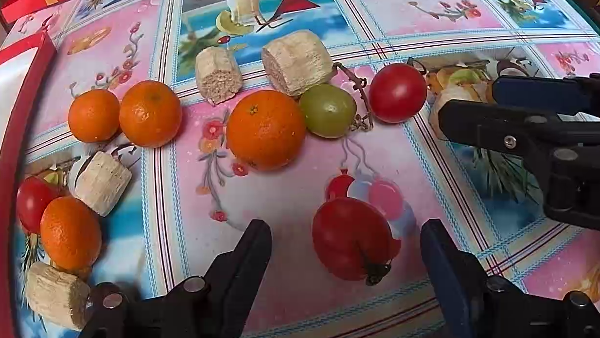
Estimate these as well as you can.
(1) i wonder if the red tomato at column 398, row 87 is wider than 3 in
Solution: no
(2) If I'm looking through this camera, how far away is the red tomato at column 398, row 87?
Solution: 5.6 in
